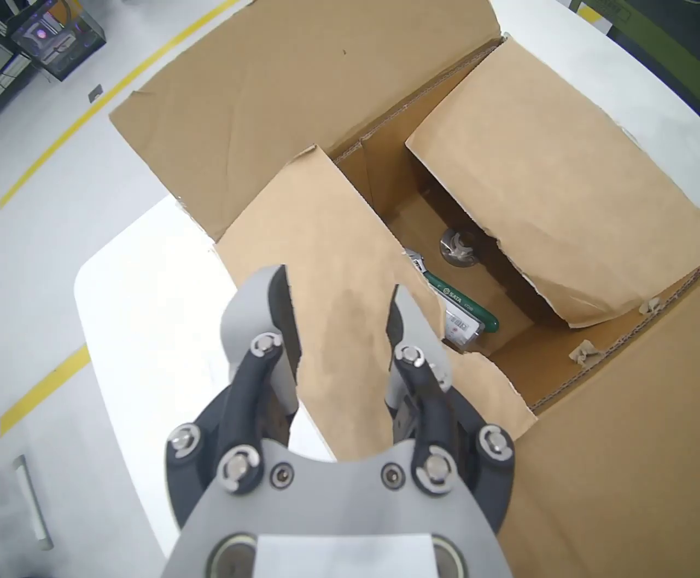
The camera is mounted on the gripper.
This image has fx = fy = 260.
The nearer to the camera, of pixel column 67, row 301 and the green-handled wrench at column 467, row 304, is the green-handled wrench at column 467, row 304.
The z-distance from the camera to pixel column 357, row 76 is 198 mm.
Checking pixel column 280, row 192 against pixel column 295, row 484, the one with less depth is pixel column 295, row 484.
